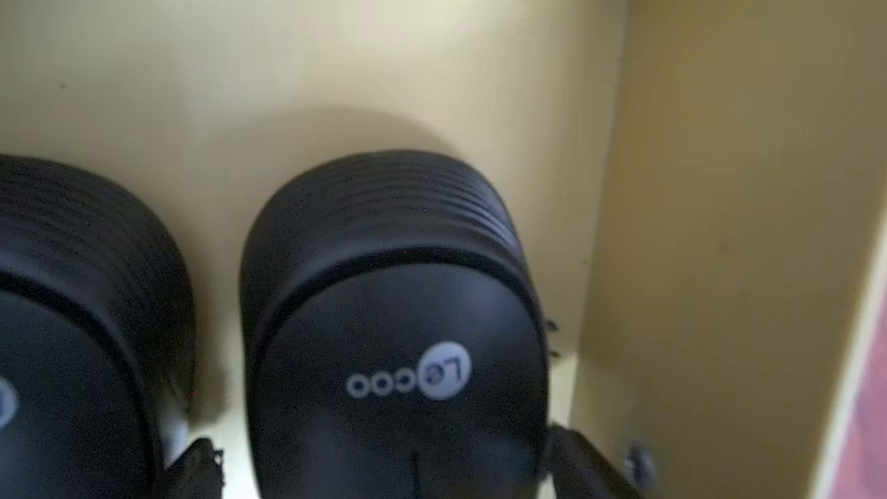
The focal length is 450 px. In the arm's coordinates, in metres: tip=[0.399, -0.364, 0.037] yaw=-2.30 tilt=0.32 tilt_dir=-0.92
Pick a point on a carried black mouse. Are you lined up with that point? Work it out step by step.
Carried black mouse: pixel (396, 356)
Spot straight below the gripper: (389, 449)
Error right in the image ~ 0.002 m
Error up in the image ~ 0.027 m
Image right, in the arm's axes = (cos(yaw), sin(yaw)) = (cos(-2.30), sin(-2.30)) = (-0.666, -0.746)
Image up, in the arm's axes = (-sin(yaw), cos(yaw)) = (0.746, -0.666)
Move = error right * image right + error up * image up = 0.002 * (-0.666, -0.746) + 0.027 * (0.746, -0.666) = (0.019, -0.019) m
Goal = tip + move = (0.399, -0.364) + (0.019, -0.019) = (0.418, -0.383) m
Length of the move = sqrt(0.019**2 + (-0.019)**2) = 0.027 m
Lined up (within 0.02 m)? 0.027 >= 0.02, so no
